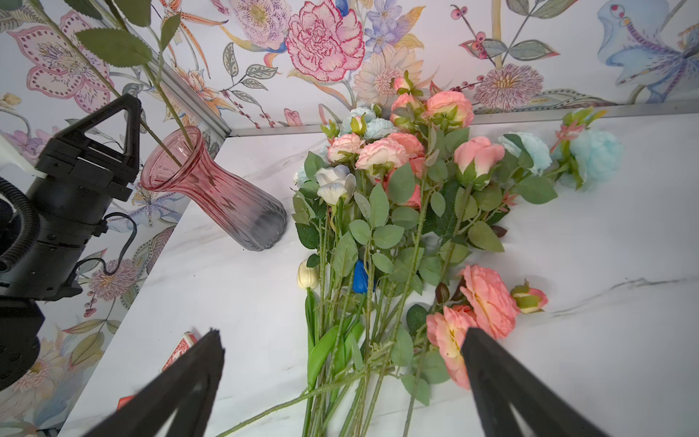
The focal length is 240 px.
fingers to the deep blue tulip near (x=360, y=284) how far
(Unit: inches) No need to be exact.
9 inches
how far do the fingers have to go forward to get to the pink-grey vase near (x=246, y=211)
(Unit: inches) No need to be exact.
11 inches
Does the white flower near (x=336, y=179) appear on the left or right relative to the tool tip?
Left
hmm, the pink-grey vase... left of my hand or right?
Left
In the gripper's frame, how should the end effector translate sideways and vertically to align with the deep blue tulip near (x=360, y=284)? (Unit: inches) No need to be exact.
Right by 1 inch, down by 6 inches
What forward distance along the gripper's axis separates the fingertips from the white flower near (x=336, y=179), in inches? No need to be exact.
11 inches
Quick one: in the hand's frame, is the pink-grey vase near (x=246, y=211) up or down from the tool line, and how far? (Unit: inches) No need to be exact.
Down by 4 inches
